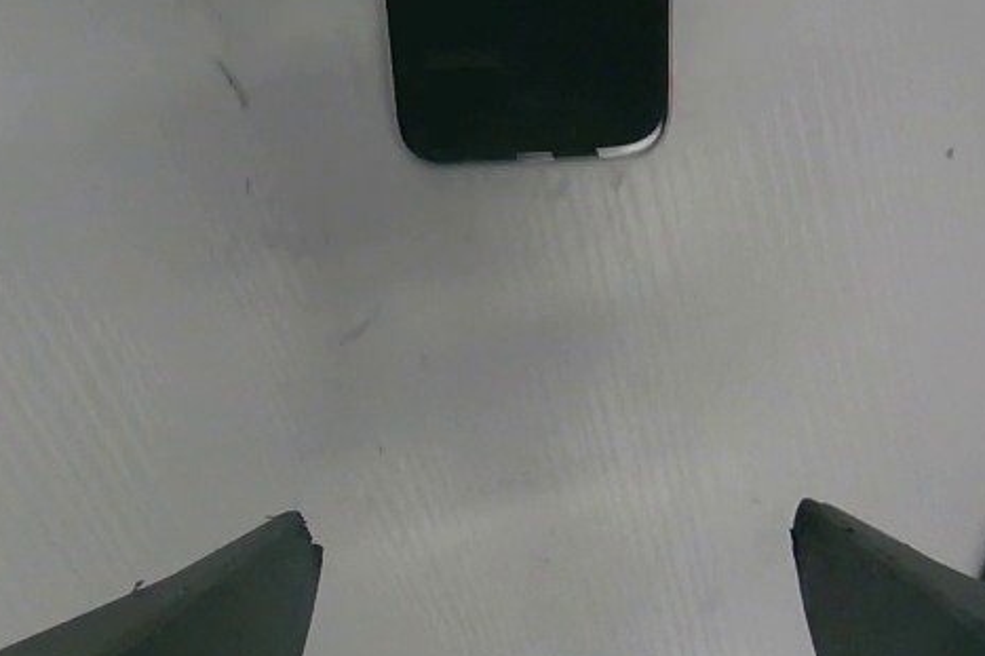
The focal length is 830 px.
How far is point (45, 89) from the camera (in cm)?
19.4
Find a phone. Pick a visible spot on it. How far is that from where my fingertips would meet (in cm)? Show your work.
Where the fingertips would meet: pixel (553, 522), depth ≈ 14.9 cm
Phone: pixel (528, 13), depth ≈ 19.8 cm
Forward = object depth - fingertip depth = 19.8 - 14.9 = 4.9 cm
Right of the fingertips ≈ -0.7 cm
Down from the fingertips ≈ -11.7 cm
Total distance = √(forward² + right² + down²) = √(4.9² + (-0.7)² + (-11.7)²) = 12.7 cm
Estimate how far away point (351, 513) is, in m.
0.24
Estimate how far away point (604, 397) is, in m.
0.24
